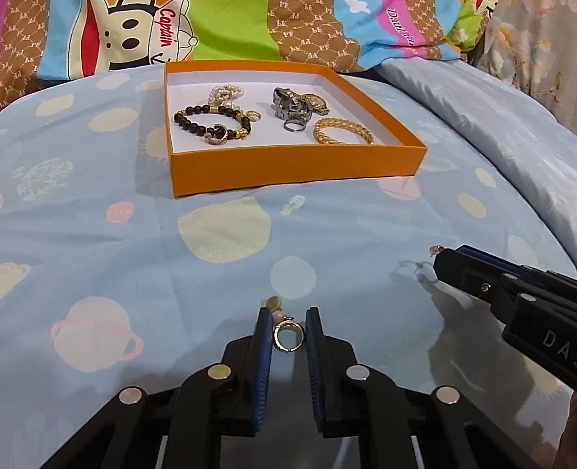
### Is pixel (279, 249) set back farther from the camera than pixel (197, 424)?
Yes

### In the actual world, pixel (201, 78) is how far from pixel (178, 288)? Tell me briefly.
26.9 centimetres

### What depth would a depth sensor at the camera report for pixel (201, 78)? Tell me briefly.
Estimated at 30.0 centimetres.

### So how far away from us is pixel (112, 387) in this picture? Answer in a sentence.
I'd estimate 9.8 centimetres.

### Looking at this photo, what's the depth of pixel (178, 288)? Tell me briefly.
Roughly 13.8 centimetres.

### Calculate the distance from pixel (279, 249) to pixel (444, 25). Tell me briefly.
85.1 centimetres or so.

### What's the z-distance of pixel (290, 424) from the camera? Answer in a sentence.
I'd say 10.5 centimetres.

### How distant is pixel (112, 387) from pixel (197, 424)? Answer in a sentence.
I get 7.5 centimetres.

